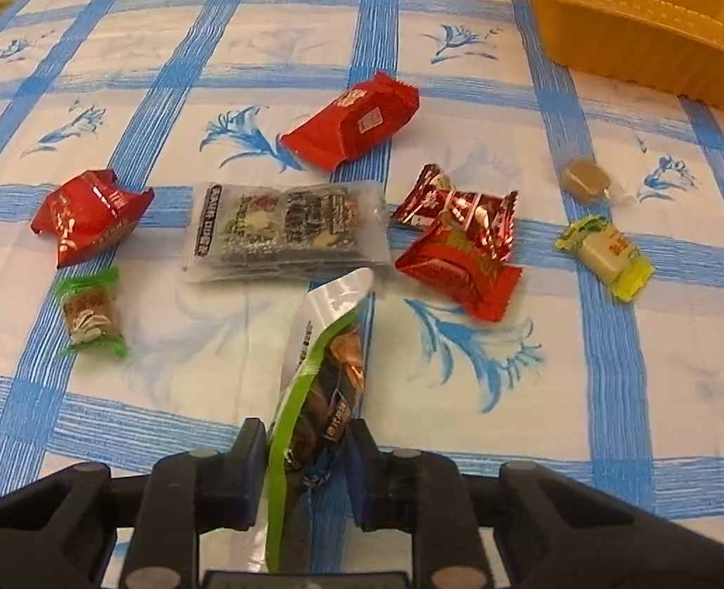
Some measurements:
Looking through the camera, pixel (64, 335) is about 7.9 in away.
The estimated depth of pixel (96, 193) from the camera is 7.9 in.
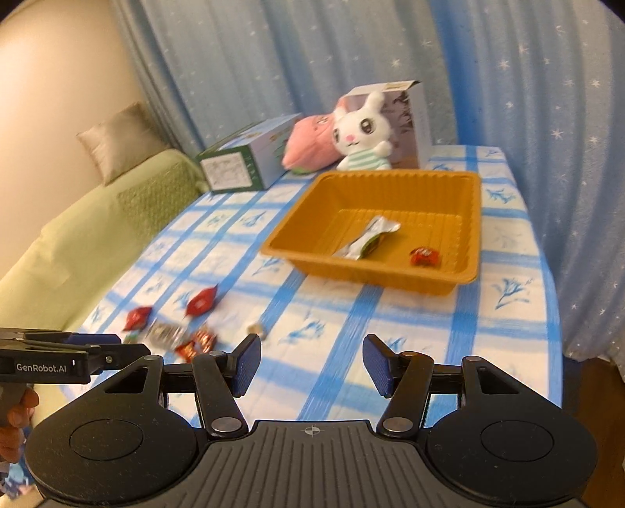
Looking through the camera, pixel (154, 352) is about 15.4 in away.
The estimated depth of pixel (211, 228) from the camera is 24.7 in.
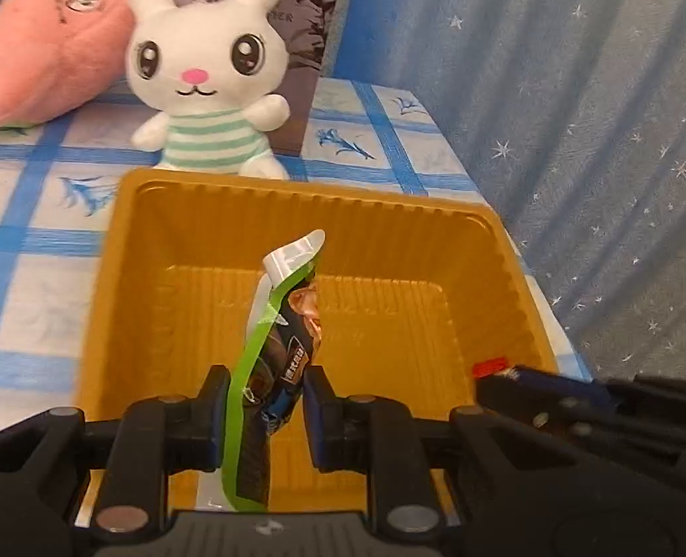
Looking through the camera, pixel (331, 246) is about 13.9 in away.
The estimated depth of pixel (162, 437) from the camera is 3.2 in.
